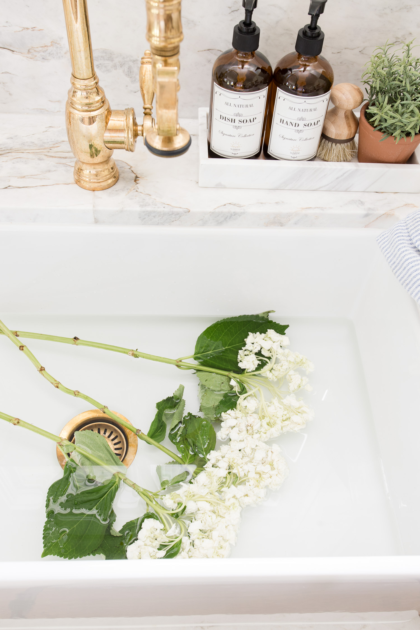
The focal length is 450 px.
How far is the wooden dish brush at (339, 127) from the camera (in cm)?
70.6
